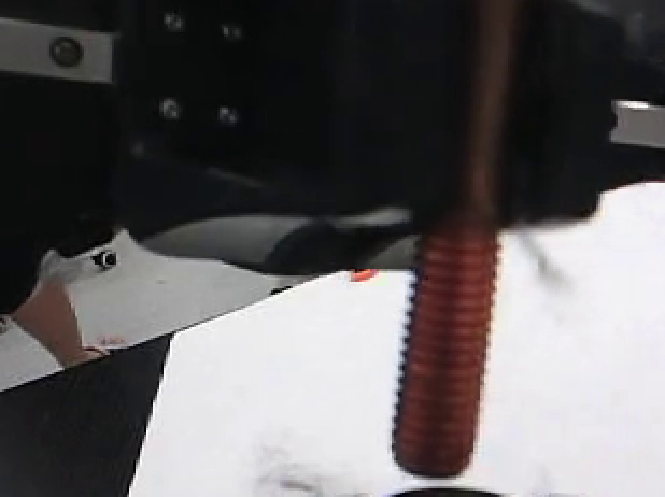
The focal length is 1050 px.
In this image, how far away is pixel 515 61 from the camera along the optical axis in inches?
4.52

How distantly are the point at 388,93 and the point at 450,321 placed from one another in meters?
0.026

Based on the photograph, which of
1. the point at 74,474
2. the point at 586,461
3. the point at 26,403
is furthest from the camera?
the point at 26,403

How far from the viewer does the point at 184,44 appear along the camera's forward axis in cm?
12.6

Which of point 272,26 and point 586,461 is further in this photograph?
point 586,461

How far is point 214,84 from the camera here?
0.127 meters

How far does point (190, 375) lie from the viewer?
631 mm

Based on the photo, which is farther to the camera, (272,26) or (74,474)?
(74,474)

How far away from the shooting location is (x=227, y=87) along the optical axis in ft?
0.418

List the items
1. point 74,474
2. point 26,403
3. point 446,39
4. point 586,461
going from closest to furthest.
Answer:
point 446,39, point 586,461, point 74,474, point 26,403

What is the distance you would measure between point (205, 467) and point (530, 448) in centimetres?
17.0

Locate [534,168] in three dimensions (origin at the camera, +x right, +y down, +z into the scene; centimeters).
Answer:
(2.3, -0.9, 11.8)

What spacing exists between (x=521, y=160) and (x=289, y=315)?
54.2 cm

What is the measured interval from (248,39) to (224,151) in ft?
0.045

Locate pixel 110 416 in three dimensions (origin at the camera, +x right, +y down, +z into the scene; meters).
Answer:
(-0.121, 0.093, 0.597)

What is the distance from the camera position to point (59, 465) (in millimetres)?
567

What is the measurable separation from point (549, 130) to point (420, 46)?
1.7cm

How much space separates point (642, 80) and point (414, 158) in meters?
0.070

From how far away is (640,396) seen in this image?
45.2 centimetres

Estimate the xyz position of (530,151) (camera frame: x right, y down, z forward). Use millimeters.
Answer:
(22, -11, 118)

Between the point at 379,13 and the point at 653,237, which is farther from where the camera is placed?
the point at 653,237

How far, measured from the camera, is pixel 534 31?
0.378 feet

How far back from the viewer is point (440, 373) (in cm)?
11.5
